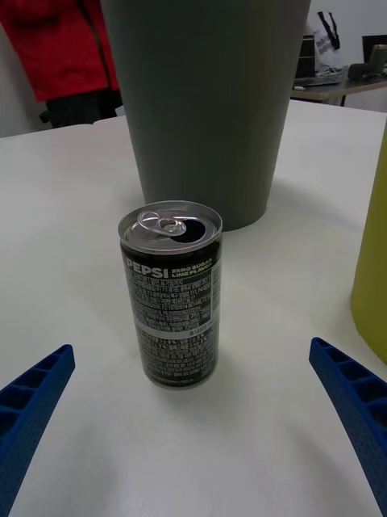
depth reading for the can at <172, 264>: 143 millimetres
the can at <172, 264> tip-to-tip length: 111 millimetres
the can at <172, 264> width (real): 47 millimetres
